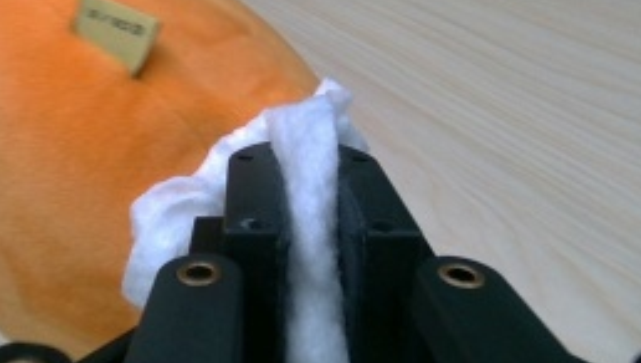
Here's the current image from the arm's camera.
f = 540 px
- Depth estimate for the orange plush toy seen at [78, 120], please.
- approx. 0.124 m
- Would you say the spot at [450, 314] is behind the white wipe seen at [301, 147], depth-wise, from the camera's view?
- no
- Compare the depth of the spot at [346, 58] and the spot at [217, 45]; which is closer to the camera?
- the spot at [217, 45]
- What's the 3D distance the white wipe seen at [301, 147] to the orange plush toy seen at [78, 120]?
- approx. 0.062 m
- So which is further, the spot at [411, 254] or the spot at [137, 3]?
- the spot at [137, 3]
